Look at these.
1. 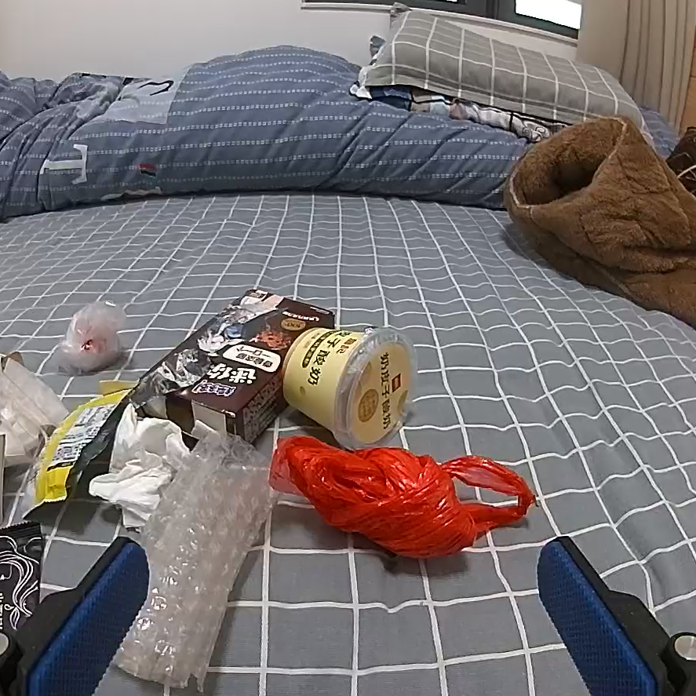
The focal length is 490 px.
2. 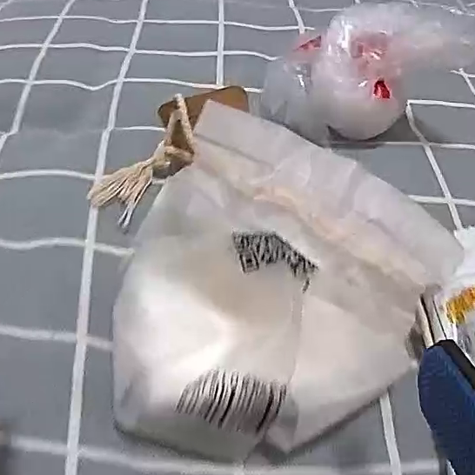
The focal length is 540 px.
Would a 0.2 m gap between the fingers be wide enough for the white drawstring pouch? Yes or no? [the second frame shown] Yes
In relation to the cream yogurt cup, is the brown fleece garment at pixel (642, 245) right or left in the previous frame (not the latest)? Right
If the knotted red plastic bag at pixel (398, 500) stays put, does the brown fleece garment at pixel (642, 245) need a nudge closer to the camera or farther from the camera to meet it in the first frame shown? Closer
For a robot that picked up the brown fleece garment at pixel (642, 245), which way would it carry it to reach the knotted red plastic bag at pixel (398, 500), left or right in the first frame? Left
